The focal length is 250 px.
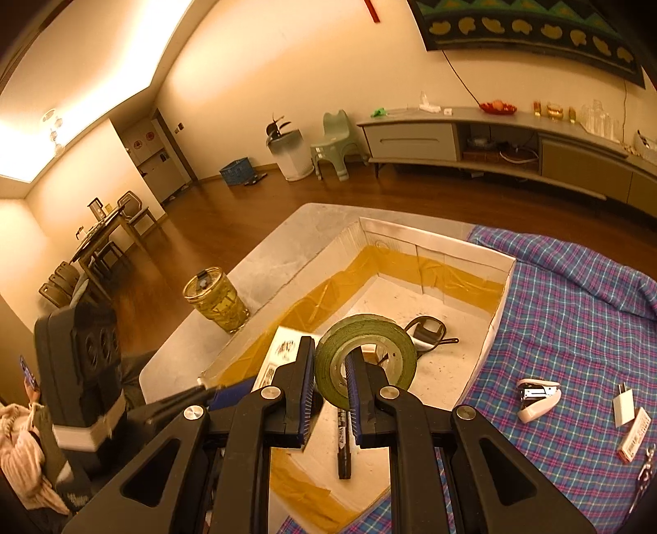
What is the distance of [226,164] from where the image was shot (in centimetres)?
342.2

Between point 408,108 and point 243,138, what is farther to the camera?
point 243,138

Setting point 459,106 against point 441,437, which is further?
point 459,106

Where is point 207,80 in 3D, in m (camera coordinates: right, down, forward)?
(-1.527, -2.515, 2.188)

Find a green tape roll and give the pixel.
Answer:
(365, 357)

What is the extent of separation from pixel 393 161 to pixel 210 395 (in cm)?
168.1

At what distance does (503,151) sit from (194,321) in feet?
5.330

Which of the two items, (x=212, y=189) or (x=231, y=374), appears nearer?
(x=231, y=374)

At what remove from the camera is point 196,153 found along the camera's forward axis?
148.30 inches

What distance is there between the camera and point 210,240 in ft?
6.996

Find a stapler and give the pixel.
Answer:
(538,398)

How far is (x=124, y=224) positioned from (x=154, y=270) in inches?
31.03

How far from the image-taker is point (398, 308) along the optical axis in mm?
370

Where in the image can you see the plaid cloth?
(575, 321)

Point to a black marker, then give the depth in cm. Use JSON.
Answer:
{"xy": [343, 442], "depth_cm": 24.9}

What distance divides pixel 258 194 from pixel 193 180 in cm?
321.5

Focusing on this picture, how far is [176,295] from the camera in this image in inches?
66.81

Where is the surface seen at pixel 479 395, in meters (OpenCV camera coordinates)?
(0.177, 0.137, 0.234)

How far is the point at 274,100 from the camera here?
6.567ft

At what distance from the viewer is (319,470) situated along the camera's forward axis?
0.786 ft

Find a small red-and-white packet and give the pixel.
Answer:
(634, 435)

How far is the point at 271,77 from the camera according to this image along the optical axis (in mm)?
1785

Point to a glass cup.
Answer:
(216, 302)
